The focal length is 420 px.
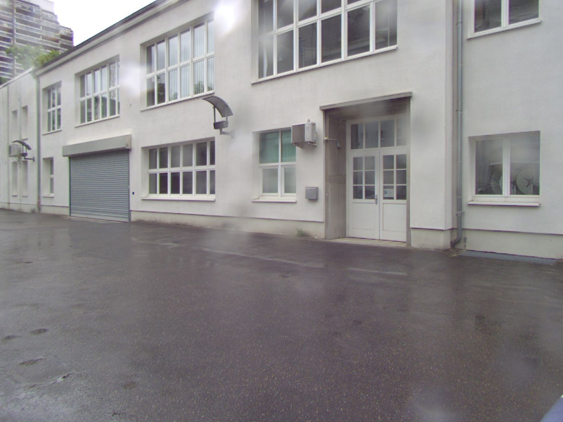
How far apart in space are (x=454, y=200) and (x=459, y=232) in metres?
0.70

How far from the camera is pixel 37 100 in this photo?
80.0 feet

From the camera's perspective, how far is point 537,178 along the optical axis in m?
10.0

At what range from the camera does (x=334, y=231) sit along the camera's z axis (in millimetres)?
11756

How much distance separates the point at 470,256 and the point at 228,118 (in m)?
8.33

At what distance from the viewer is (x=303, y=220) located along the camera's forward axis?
39.9ft

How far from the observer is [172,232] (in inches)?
514

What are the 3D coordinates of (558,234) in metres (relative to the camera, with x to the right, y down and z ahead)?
(5.49, 0.43, 8.99)

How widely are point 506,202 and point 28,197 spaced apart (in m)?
26.5

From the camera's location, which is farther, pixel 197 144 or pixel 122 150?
pixel 122 150

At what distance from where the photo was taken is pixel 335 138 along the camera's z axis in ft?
38.3

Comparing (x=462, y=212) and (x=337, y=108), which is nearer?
(x=462, y=212)

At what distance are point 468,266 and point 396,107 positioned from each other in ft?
14.2

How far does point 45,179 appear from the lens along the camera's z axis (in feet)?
80.6

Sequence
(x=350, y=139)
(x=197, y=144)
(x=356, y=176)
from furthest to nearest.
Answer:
(x=197, y=144) > (x=356, y=176) > (x=350, y=139)

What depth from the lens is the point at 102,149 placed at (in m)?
18.9

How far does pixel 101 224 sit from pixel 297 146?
8.98 meters

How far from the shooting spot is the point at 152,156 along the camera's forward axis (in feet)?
58.9

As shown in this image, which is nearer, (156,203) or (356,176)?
(356,176)

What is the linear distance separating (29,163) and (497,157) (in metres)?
25.7

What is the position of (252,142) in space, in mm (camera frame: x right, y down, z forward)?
(-959, -2105, 13260)

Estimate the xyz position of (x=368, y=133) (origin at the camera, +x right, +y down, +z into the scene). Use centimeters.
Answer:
(276, -239, 1361)

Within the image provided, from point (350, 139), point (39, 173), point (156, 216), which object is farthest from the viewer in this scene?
point (39, 173)
